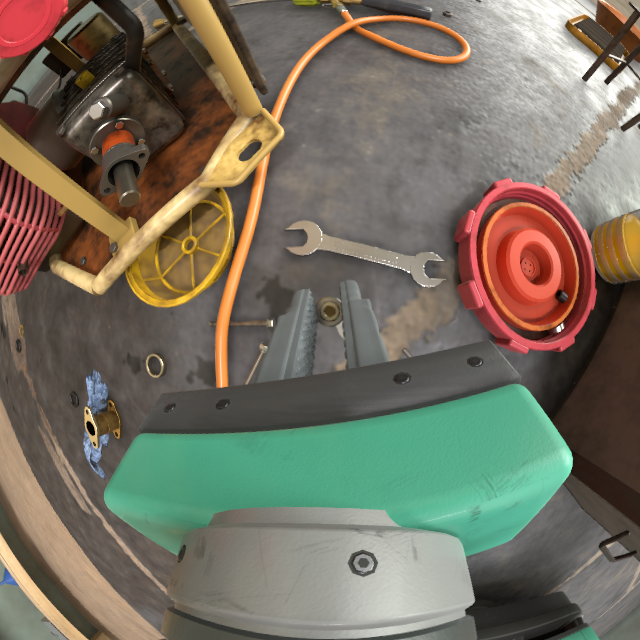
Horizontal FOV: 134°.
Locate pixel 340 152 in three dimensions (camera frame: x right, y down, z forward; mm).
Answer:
(23, -190, 270)

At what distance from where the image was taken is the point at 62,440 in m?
0.341

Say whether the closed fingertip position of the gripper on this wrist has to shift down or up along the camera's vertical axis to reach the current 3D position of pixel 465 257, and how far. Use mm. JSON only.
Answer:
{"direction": "up", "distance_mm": 45}

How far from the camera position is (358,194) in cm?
26.8

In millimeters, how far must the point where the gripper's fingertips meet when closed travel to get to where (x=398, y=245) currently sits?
123

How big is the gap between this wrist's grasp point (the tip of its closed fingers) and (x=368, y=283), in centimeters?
9.4

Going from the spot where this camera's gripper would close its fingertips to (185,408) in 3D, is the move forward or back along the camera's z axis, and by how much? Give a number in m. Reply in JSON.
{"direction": "back", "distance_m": 0.111}

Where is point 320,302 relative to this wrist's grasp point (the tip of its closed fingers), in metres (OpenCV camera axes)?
(-0.005, 0.001, -0.001)

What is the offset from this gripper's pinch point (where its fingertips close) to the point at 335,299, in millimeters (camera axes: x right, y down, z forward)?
(5, -1, -2)

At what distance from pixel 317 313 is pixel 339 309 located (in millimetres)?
15

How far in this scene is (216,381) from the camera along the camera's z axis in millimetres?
275

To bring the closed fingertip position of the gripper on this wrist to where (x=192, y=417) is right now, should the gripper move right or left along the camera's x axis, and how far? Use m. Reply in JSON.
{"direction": "left", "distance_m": 0.042}

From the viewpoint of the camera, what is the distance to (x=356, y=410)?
0.061 m

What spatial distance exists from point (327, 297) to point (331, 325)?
0.019 m

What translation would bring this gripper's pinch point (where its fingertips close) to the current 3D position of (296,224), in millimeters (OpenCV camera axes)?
(-30, -85, 85)

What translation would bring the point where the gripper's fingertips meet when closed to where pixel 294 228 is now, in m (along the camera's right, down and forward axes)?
(-0.032, -0.081, 0.085)

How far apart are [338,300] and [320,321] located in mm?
19

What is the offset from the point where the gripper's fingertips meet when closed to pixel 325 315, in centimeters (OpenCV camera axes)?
(-0.2, 1.0, -0.2)

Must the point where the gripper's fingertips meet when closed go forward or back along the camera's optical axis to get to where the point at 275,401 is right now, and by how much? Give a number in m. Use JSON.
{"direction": "back", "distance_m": 0.115}

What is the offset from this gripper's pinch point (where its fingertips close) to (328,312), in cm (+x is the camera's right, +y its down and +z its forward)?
(0.0, 0.8, 0.1)
